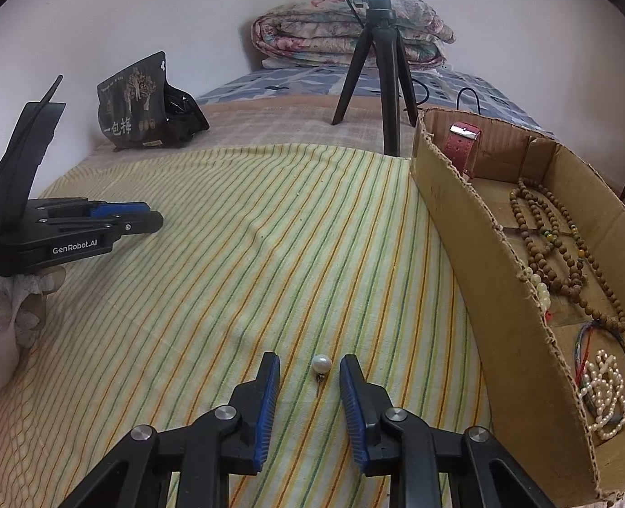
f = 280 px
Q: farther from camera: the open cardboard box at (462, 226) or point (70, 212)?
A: Of the two, the open cardboard box at (462, 226) and point (70, 212), the farther is point (70, 212).
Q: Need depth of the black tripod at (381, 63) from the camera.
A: From the viewpoint of this photo, the black tripod at (381, 63) is 9.3 inches away.
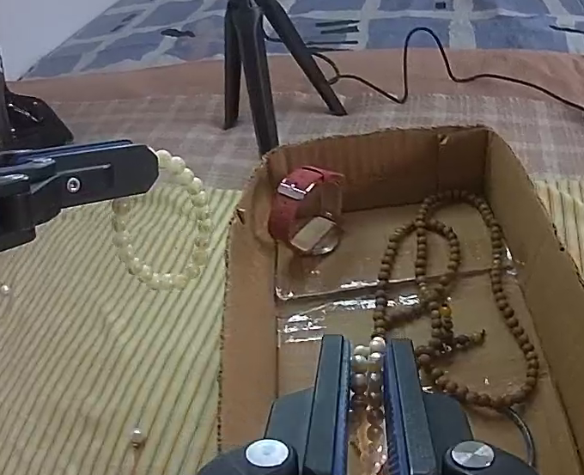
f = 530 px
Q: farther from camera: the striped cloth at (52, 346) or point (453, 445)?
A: Of the two, the striped cloth at (52, 346) and point (453, 445), the farther is the striped cloth at (52, 346).
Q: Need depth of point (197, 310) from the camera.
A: From the viewpoint of this photo, point (197, 310) is 14.0 inches away.
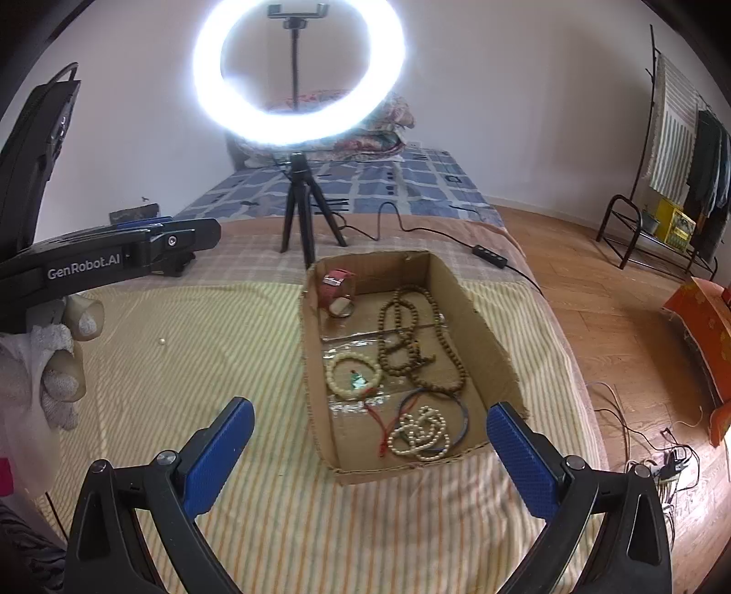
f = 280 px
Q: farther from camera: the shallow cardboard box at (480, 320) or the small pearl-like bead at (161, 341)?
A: Of the two, the shallow cardboard box at (480, 320) and the small pearl-like bead at (161, 341), the farther is the small pearl-like bead.
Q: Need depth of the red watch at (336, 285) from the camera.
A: From the viewpoint of this photo, the red watch at (336, 285) is 12.5 inches away.
